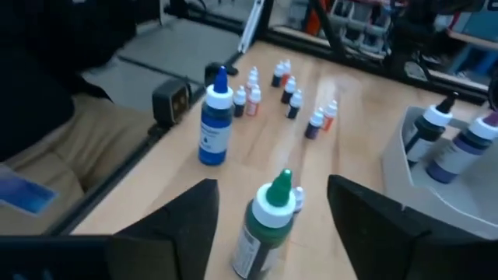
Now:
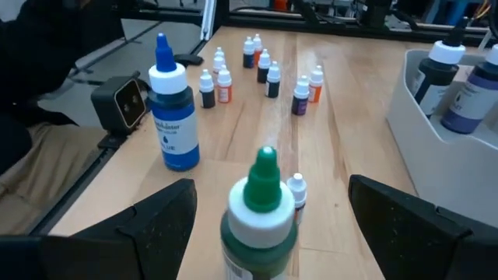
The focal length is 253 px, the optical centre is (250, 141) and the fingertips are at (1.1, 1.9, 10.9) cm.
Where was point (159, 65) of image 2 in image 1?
[216, 87]
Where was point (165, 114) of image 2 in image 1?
[210, 122]
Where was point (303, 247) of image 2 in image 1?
[293, 242]
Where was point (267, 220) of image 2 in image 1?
[277, 211]
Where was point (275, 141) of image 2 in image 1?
[286, 157]
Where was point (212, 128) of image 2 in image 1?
[238, 136]
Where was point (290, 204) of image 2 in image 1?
[292, 206]
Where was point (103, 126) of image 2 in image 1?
[154, 116]
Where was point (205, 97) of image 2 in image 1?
[237, 108]
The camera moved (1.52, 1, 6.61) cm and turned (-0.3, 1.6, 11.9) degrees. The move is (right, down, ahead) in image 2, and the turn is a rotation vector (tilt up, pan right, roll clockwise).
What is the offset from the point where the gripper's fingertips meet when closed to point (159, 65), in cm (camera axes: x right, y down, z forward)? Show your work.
Match in image 1: (216, 87)
Lens distortion: small
With the camera's turn undone = (216, 87) rotated by (0.3, -1.6, -11.9) degrees = (198, 94)
Parallax in x = 198 − 159 = 39 px
Pixels from centre = 198 − 250 = -52 px
Depth = (focal length × move right − pixels from centre × move ahead) ÷ parallax = (253 × 1.52 − (-52) × 6.61) ÷ 39 = (384.56 − (-343.72)) ÷ 39 = 728.28 ÷ 39 = 18.7 cm
Right of the camera = (x − centre x) × depth ÷ focal length = (159 − 250) × 18.7 ÷ 253 = -6.7 cm
Down from the camera = (y − centre y) × depth ÷ focal length = (65 − 141) × 18.7 ÷ 253 = -5.6 cm
From the fingertips = (right, down, depth) − fingertips = (-6.7, -5.6, 18.7) − (1.1, 1.9, 10.9) = (-7.8, -7.5, 7.8) cm
Would closing now pinch that exact spot? no
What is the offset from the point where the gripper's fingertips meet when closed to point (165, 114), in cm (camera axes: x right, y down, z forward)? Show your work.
Match in image 1: (210, 122)
Lens distortion: small
With the camera's turn undone = (210, 122) rotated by (0.3, -1.6, -11.9) degrees = (200, 130)
Parallax in x = 200 − 165 = 35 px
Pixels from centre = 200 − 250 = -50 px
Depth = (focal length × move right − pixels from centre × move ahead) ÷ parallax = (253 × 1.52 − (-50) × 6.61) ÷ 35 = (384.56 − (-330.5)) ÷ 35 = 715.06 ÷ 35 = 20.4 cm
Right of the camera = (x − centre x) × depth ÷ focal length = (165 − 250) × 20.4 ÷ 253 = -6.9 cm
Down from the camera = (y − centre y) × depth ÷ focal length = (114 − 141) × 20.4 ÷ 253 = -2.2 cm
From the fingertips = (right, down, depth) − fingertips = (-6.9, -2.2, 20.4) − (1.1, 1.9, 10.9) = (-8.0, -4.1, 9.5) cm
Would closing now pinch that exact spot? no
